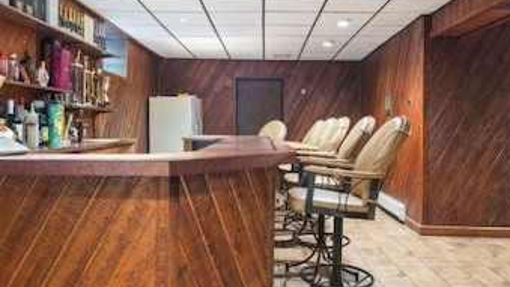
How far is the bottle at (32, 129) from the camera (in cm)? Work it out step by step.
Endpoints: (31, 103), (31, 149)
Actual span ≈ 35.0 cm
Span in pixels = 149 - 103 = 46 px
Focal length ≈ 500 px
Depth = focal length * actual span / span in pixels = 500 * 35.0 / 46 = 380.4 cm
